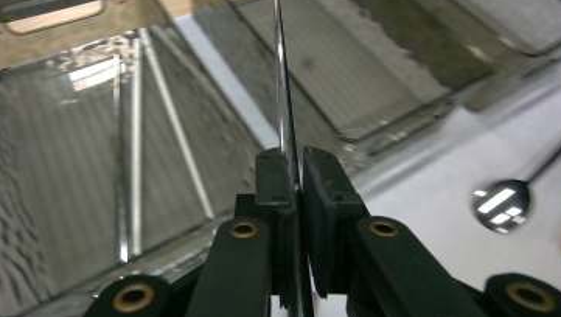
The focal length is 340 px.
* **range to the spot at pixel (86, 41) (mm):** 330
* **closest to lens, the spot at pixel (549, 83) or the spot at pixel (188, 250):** spot at pixel (188, 250)
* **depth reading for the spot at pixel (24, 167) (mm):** 258
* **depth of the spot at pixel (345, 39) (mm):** 379
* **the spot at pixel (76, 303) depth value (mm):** 168
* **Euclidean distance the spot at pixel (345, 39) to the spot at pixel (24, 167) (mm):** 333
